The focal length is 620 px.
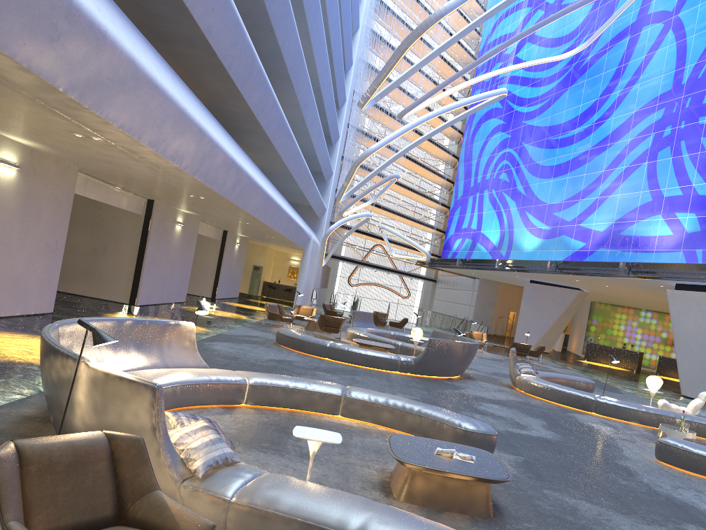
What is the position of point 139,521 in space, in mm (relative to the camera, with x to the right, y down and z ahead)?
(-1200, 1444, 3432)

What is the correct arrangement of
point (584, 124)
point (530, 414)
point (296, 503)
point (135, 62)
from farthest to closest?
point (584, 124) > point (530, 414) > point (135, 62) > point (296, 503)

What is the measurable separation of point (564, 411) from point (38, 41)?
11.9 m

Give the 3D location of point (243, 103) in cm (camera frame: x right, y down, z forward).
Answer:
(-333, -490, 1905)

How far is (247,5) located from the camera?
17.9 metres

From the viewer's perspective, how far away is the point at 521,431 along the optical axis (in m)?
10.1

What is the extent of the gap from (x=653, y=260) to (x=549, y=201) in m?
8.93

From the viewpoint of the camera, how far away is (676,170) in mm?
25109

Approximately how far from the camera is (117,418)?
4.30m

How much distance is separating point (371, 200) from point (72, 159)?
2358cm

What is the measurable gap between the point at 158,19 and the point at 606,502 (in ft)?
40.8

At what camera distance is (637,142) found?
90.9 feet

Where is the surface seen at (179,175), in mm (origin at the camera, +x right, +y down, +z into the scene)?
(-3521, -1817, 12627)

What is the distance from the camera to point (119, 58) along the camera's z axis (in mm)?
7660

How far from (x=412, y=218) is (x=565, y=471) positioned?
168 feet

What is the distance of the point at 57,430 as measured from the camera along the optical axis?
5066mm

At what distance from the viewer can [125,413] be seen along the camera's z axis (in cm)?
425

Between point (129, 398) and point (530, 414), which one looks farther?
point (530, 414)

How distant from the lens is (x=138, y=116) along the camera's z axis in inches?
353

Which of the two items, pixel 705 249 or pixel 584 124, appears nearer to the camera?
pixel 705 249

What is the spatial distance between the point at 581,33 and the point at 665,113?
940cm

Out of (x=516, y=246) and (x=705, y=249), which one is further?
(x=516, y=246)

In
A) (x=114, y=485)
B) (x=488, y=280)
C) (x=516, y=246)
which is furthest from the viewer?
(x=488, y=280)
